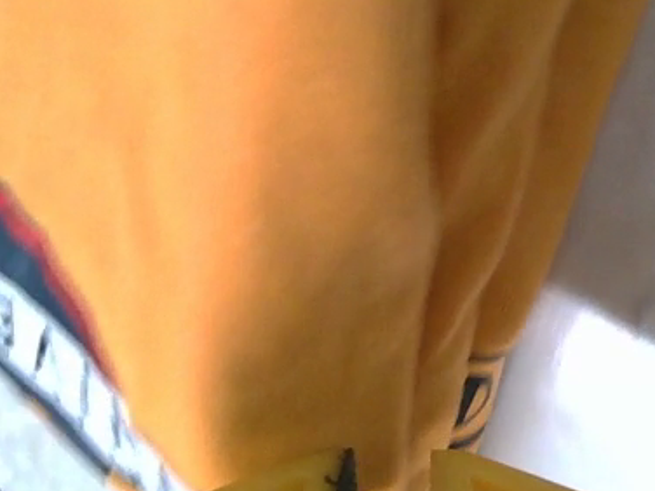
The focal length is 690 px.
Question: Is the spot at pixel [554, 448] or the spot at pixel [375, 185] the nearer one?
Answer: The spot at pixel [375, 185]

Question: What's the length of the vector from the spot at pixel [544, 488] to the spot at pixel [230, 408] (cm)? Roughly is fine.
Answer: About 4 centimetres

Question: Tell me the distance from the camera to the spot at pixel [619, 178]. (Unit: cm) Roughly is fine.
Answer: About 10 centimetres

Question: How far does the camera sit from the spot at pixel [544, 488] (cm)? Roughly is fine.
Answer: About 8 centimetres

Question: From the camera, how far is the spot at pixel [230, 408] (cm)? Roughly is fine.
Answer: About 9 centimetres

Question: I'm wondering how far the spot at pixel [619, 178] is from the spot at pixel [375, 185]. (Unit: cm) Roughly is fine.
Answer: About 4 centimetres

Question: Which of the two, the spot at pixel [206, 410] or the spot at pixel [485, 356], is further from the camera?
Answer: The spot at pixel [485, 356]

